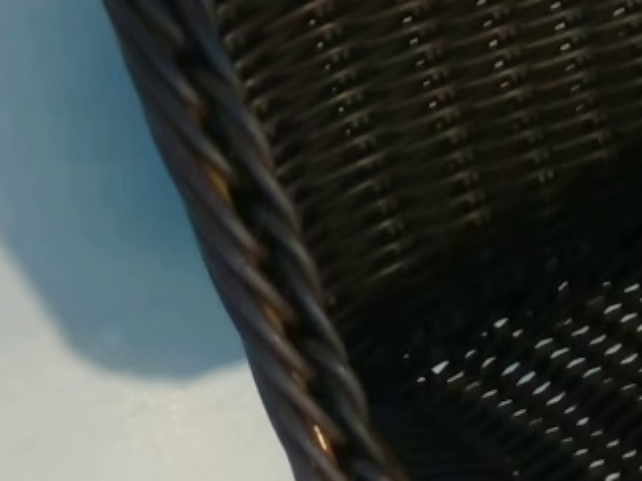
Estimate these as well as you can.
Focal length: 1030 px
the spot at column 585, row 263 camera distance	30 centimetres
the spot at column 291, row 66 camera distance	25 centimetres
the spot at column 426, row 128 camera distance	27 centimetres
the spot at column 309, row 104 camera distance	25 centimetres
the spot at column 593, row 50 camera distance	29 centimetres
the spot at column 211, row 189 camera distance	17 centimetres
